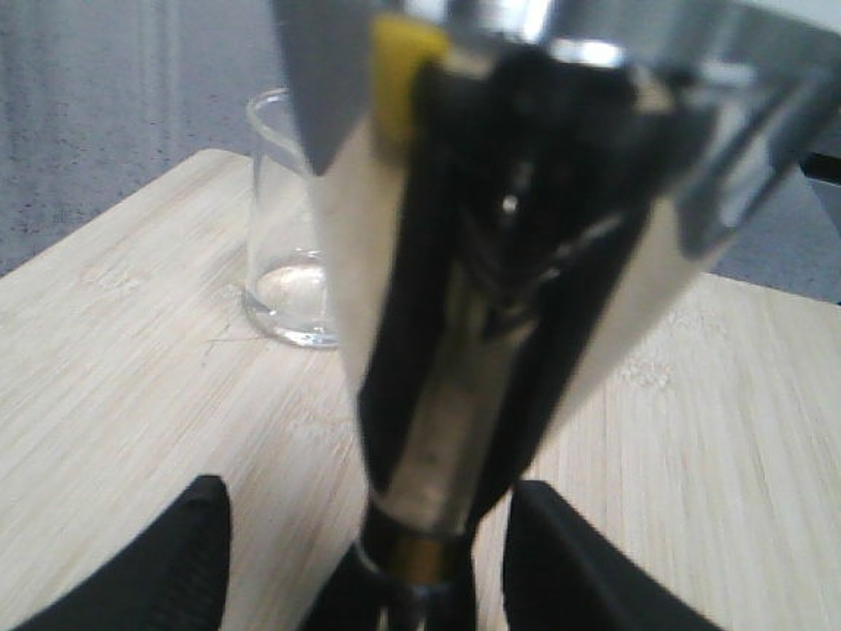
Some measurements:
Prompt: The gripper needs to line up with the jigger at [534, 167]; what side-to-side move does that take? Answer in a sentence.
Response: The left-right offset of the jigger at [534, 167] with respect to the end effector is 0.020 meters to the right.

